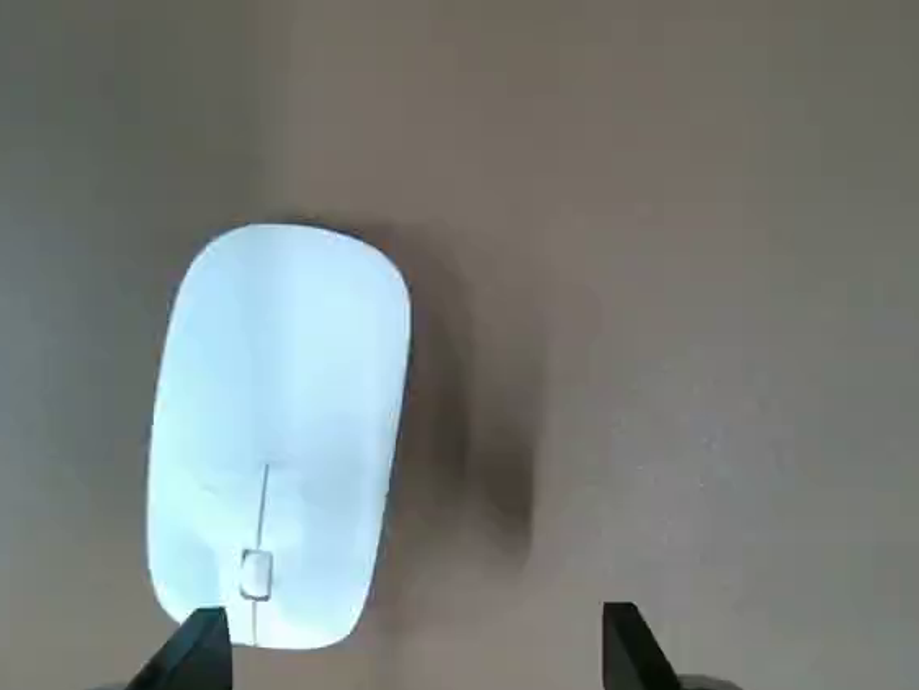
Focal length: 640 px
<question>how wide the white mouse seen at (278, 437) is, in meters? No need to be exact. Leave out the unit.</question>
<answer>0.06</answer>
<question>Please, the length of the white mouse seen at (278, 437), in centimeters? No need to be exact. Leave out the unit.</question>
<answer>10</answer>
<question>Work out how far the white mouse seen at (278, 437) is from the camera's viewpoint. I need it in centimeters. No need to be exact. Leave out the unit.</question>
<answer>15</answer>
